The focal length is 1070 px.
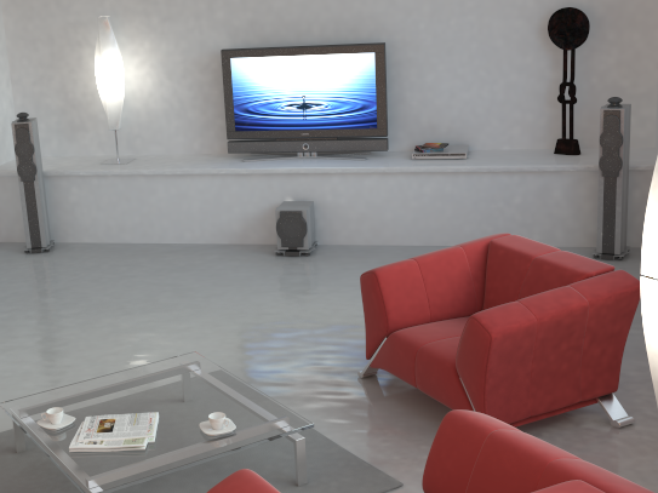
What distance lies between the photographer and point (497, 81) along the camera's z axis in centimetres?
878

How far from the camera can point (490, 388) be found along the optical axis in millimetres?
5041

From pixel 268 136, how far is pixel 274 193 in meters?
0.55

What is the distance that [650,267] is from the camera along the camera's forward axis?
4243mm

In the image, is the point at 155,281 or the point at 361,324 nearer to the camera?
the point at 361,324

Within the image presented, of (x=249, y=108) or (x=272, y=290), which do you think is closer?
(x=272, y=290)

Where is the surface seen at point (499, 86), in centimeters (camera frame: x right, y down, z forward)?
(137, -129, 879)

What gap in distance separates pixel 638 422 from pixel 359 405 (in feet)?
4.57

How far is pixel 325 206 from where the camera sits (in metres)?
8.70

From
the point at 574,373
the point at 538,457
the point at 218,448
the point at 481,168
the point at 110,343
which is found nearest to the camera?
the point at 538,457

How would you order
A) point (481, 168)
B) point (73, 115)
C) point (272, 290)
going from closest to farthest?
point (272, 290) < point (481, 168) < point (73, 115)

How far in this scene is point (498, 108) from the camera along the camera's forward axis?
29.0 ft

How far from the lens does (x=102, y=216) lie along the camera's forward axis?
9.09 meters

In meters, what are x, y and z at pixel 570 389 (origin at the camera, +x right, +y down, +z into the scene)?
(1.16, 0.69, 5.30)

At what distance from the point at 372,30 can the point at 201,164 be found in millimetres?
1781

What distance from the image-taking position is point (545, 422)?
5467 millimetres

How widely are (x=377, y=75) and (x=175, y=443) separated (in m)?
4.70

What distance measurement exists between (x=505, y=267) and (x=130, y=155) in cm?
465

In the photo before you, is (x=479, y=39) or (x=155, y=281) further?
(x=479, y=39)

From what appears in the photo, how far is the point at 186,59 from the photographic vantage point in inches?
362

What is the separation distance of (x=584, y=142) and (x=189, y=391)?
4723mm

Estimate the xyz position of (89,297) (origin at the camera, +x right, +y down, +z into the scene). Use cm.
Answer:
(-174, 37, 771)

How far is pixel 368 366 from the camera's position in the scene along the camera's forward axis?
5986 millimetres
